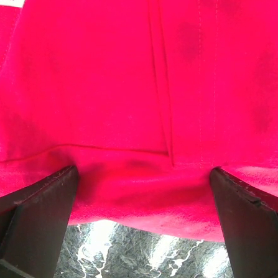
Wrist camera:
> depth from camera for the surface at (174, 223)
about 6.0 inches
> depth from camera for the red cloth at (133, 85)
about 4.9 inches
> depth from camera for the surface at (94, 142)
about 5.4 inches
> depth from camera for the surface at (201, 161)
about 5.4 inches
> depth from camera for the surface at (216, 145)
about 5.3 inches
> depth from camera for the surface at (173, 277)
about 8.6 inches
